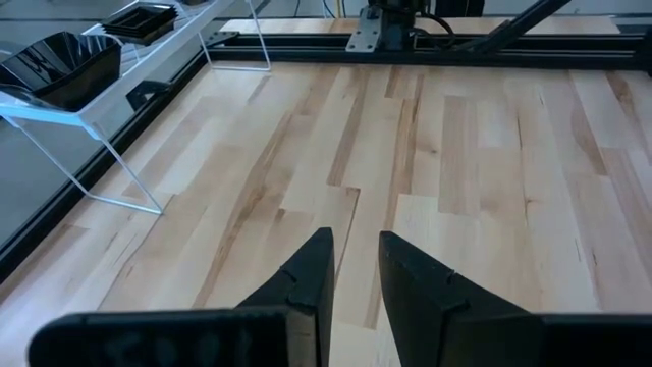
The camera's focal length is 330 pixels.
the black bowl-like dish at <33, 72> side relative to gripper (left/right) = left
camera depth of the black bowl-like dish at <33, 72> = 30.3 centimetres
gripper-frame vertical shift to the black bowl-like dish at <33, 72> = up 5.1 centimetres
